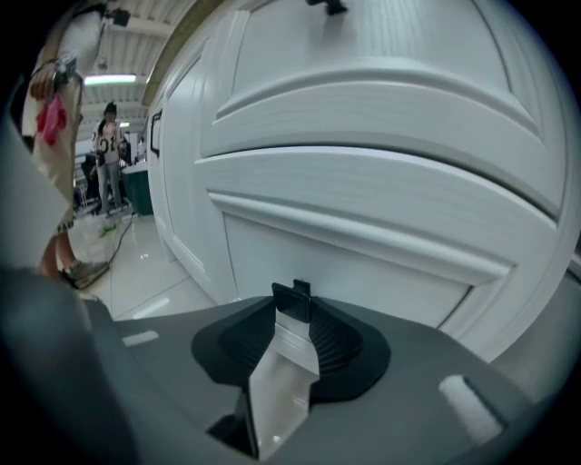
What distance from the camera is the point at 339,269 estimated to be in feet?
0.25

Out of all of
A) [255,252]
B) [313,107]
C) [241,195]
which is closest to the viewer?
[313,107]

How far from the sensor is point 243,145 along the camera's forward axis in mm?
83

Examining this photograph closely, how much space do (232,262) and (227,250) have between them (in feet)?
0.05

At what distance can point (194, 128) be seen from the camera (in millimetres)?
112

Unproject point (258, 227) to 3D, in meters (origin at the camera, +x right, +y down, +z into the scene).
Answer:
(-0.026, -0.003, 0.104)

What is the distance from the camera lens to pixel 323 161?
5.7cm

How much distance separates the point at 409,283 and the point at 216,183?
0.15 m

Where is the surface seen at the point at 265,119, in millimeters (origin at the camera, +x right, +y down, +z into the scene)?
(-15, -65, 67)

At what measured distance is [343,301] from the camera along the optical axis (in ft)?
0.28

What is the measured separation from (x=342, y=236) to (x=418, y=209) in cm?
3.5

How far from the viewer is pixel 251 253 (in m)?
0.12

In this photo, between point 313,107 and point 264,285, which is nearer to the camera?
point 313,107

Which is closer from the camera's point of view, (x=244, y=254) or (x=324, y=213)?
(x=324, y=213)

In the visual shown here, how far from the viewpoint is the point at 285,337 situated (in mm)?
136

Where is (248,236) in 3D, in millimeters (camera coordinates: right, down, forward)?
(-37, 5, 115)

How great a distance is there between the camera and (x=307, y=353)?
0.13 meters

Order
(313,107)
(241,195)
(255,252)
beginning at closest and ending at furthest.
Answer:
(313,107) < (241,195) < (255,252)

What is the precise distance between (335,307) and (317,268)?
0.103 ft

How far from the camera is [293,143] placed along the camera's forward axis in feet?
0.21

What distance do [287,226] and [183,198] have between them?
19.0 centimetres

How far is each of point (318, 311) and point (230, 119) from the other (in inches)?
6.23

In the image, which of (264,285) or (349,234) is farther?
(264,285)
